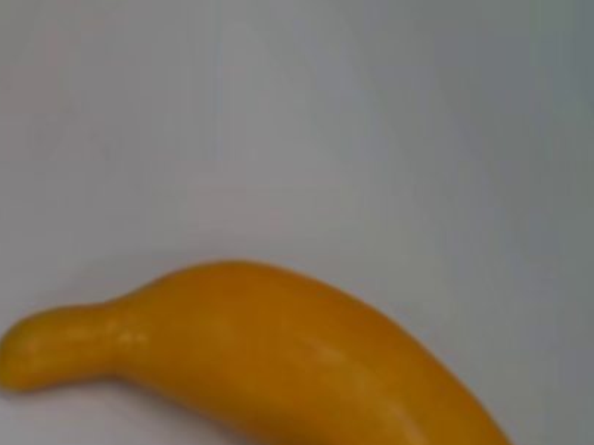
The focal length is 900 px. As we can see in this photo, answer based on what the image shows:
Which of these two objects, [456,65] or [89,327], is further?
[456,65]

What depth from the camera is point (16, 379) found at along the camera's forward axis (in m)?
0.172

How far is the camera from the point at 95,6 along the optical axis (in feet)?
0.742

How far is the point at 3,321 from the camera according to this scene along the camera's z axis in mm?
185

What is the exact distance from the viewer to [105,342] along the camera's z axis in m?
0.172

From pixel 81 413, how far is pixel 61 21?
0.322ft

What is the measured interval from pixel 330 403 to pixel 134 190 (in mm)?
73

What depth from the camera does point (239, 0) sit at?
0.239m

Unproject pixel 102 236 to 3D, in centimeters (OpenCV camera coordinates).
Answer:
(-4.4, 0.3, 19.9)

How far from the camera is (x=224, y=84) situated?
225mm

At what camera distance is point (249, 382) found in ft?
0.542

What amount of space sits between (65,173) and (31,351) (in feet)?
0.158

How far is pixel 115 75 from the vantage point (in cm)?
21.7

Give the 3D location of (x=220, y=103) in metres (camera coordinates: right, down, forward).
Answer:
(-0.019, -0.029, 0.222)

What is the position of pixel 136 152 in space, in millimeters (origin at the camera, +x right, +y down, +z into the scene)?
(-38, -17, 209)

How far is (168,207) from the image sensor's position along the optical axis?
0.206 meters

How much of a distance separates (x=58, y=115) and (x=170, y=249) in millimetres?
42
